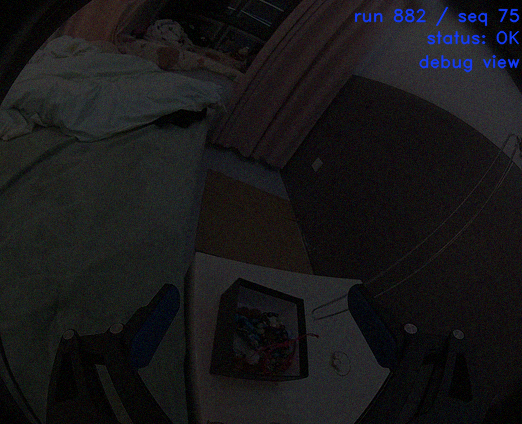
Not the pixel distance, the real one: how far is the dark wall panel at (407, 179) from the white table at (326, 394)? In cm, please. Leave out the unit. 93.5
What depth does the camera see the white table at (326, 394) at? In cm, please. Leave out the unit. 23.2
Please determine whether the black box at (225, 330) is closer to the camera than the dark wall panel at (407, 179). Yes.
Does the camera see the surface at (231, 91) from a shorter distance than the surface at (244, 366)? No.
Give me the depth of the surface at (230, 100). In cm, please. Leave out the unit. 127.7
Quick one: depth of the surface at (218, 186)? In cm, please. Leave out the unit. 124.4
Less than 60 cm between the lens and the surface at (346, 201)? No.
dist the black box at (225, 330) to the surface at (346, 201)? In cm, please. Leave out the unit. 106.5
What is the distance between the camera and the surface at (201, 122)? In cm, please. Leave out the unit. 65.3
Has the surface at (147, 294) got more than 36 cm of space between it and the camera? No.
